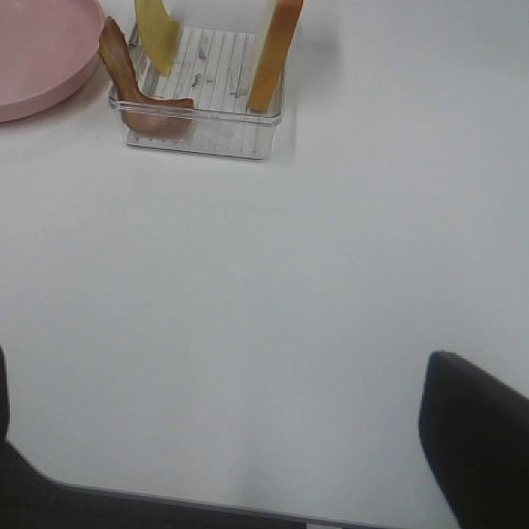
1. Estimate the left/right move needed to align the gripper with the cheese slice at x=279, y=19.
For the cheese slice at x=279, y=19: 0.050 m right.
2. vertical distance from gripper axis to the cheese slice at x=279, y=19 (gripper frame)?
It's 0.082 m up.
3. Along the gripper's forward direction, how far do the fingertips have left to the cheese slice at x=279, y=19?
Still 0.334 m.
